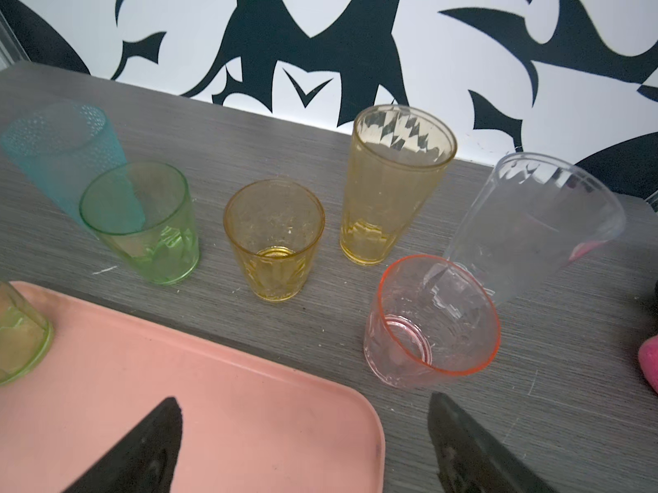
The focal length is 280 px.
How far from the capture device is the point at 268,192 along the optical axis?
25.2 cm

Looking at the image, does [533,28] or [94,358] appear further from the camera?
[533,28]

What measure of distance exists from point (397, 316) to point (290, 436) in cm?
14.2

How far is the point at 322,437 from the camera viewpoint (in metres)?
0.218

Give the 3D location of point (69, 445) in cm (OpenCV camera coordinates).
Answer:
(-19.5, 14.0, 18.9)

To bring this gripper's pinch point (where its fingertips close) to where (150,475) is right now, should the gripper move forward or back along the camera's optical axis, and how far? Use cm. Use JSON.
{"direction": "back", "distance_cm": 1.8}

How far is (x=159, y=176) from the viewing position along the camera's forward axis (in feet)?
0.814

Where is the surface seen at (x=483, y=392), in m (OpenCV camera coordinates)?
(0.139, 0.125, 0.261)

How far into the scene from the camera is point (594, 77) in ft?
1.332

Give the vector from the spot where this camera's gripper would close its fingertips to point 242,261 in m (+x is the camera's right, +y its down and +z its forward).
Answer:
(-0.061, -0.040, 0.123)

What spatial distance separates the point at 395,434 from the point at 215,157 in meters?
0.387

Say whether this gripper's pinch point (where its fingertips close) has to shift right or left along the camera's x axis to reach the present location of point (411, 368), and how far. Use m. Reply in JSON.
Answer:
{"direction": "right", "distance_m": 0.063}

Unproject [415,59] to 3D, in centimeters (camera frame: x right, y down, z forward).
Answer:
(12.6, -25.9, 42.3)

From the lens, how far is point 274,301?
27.9 cm

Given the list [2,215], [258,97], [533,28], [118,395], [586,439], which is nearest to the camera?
[118,395]

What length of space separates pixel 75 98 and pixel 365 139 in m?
0.523

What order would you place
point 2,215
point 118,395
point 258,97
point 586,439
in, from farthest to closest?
point 258,97, point 2,215, point 586,439, point 118,395

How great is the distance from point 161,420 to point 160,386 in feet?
0.577

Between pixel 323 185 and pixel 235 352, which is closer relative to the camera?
pixel 235 352

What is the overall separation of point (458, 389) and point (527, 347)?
3.66 inches

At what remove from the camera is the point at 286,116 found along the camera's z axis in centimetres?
51.4

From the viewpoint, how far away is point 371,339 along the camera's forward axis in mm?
218

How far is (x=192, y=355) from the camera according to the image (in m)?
0.237

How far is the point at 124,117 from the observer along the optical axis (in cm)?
42.6

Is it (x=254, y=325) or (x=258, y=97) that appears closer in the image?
(x=254, y=325)

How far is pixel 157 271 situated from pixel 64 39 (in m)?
0.563

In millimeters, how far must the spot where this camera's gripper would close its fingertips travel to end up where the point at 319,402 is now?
156
